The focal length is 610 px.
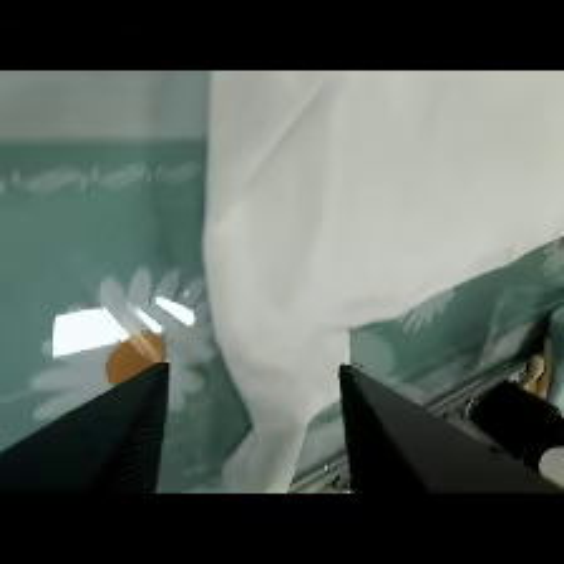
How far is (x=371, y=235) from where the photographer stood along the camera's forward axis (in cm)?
44.7

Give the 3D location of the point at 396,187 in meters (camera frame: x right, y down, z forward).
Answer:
(0.098, -0.077, 0.445)

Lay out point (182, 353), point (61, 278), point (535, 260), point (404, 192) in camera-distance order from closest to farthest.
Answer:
point (61, 278)
point (182, 353)
point (404, 192)
point (535, 260)

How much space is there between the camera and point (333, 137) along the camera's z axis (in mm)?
377

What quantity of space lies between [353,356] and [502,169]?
0.736 feet

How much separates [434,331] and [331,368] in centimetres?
16.1

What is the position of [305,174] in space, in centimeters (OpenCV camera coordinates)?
(2.7, -7.2, 37.2)

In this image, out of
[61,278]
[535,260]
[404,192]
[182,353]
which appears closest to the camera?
[61,278]

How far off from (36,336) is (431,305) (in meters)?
0.39

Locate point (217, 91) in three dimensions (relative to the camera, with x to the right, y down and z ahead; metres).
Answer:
(-0.023, -0.101, 0.304)

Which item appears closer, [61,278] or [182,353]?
[61,278]

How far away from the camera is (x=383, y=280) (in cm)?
48.4

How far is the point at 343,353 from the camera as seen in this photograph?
48.8cm

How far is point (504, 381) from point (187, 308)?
56.2 centimetres

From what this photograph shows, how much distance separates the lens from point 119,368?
0.33 metres

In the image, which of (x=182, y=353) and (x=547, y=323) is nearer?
(x=182, y=353)

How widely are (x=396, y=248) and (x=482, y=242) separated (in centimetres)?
15.0

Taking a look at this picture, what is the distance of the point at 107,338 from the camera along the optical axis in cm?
31.2

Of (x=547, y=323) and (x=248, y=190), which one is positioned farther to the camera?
(x=547, y=323)

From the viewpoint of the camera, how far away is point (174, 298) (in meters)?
0.34

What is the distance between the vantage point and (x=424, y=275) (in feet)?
1.74

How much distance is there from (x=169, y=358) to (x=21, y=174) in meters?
0.14

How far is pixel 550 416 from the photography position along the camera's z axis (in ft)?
2.32
